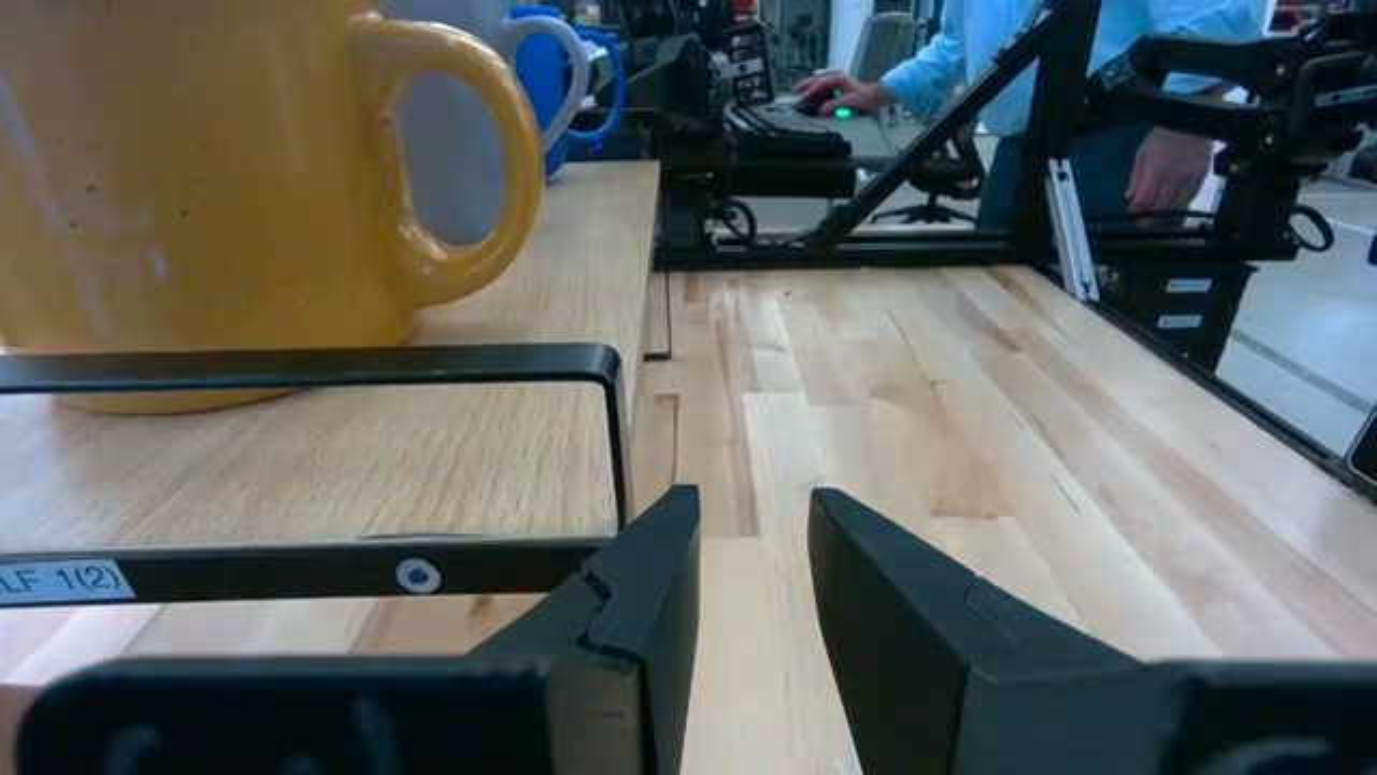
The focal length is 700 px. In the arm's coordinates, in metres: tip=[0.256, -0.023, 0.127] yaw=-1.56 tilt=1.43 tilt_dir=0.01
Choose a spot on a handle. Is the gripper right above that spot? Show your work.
Handle: at (403, 50)
Spot straight below the gripper: (756, 598)
Error right in the image: about -0.078 m
Error up in the image: about 0.096 m
Image right, in the arm's axes = (cos(yaw), sin(yaw)) = (cos(-1.56), sin(-1.56)) = (0.011, -1.000)
Image up, in the arm's axes = (-sin(yaw), cos(yaw)) = (1.000, 0.011)
Move = error right * image right + error up * image up = -0.078 * (0.011, -1.000) + 0.096 * (1.000, 0.011) = (0.095, 0.079) m
Target = tip + move = (0.256, -0.023) + (0.095, 0.079) = (0.351, 0.056) m
Distance to move = sqrt(0.095^2 + 0.079^2) = 0.124 m
Lined up (within 0.02 m)? 0.124 >= 0.02, so no
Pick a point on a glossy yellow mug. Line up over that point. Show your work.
Glossy yellow mug: at (211, 229)
Spot straight below the gripper: (756, 598)
Error right in the image: about -0.114 m
Error up in the image: about 0.061 m
Image right, in the arm's axes = (cos(yaw), sin(yaw)) = (cos(-1.56), sin(-1.56)) = (0.011, -1.000)
Image up, in the arm's axes = (-sin(yaw), cos(yaw)) = (1.000, 0.011)
Move = error right * image right + error up * image up = -0.114 * (0.011, -1.000) + 0.061 * (1.000, 0.011) = (0.060, 0.115) m
Target = tip + move = (0.256, -0.023) + (0.060, 0.115) = (0.316, 0.092) m
Distance to move = sqrt(0.060^2 + 0.115^2) = 0.130 m
Lined up before moving (within 0.02 m)? 0.130 >= 0.02, so no
